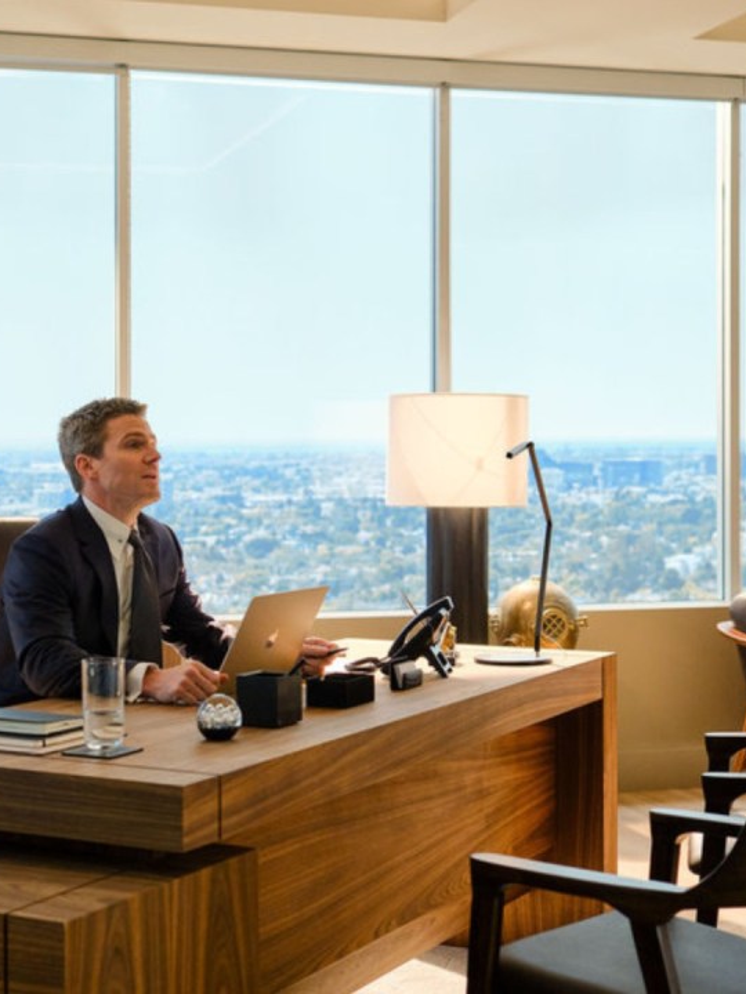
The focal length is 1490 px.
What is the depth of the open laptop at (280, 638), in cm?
288.7
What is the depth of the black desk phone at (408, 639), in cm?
329.9
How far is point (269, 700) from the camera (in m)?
2.650
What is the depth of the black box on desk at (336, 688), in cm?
288.5
